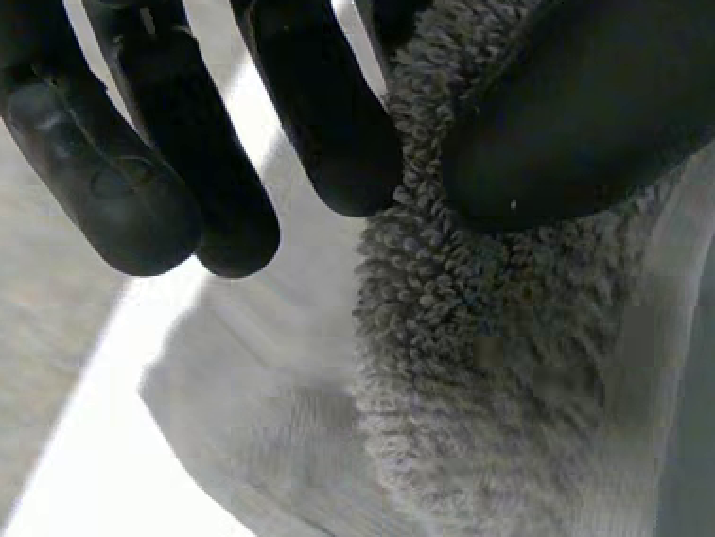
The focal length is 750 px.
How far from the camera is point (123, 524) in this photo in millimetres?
420

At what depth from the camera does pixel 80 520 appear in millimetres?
469

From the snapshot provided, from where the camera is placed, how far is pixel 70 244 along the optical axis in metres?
0.58

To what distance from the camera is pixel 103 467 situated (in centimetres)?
47.9

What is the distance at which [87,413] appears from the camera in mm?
541

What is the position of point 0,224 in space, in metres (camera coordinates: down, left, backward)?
(-0.033, 0.266, -0.552)

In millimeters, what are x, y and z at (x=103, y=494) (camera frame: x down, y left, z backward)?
(142, 160, -461)

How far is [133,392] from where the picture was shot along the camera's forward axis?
492 millimetres

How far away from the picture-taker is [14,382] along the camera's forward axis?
570 millimetres

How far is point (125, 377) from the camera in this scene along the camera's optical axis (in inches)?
20.31

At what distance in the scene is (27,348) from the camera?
1.878 feet

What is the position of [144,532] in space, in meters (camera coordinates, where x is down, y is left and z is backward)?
(0.143, 0.115, -0.397)
